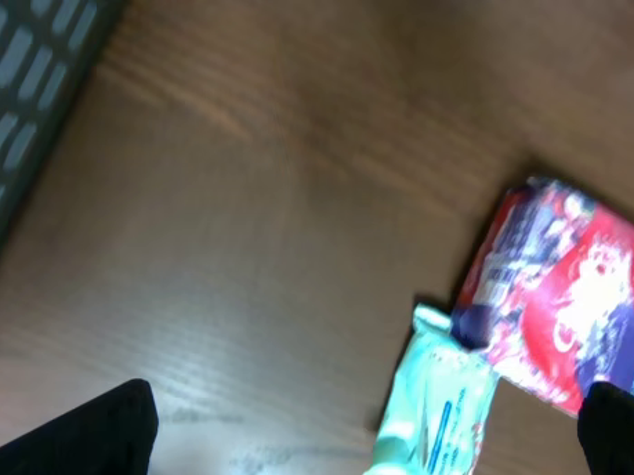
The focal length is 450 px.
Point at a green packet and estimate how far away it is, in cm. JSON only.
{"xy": [427, 446], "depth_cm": 29.4}
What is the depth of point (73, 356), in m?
0.288
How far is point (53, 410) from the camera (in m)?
0.287
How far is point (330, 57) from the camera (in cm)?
31.2
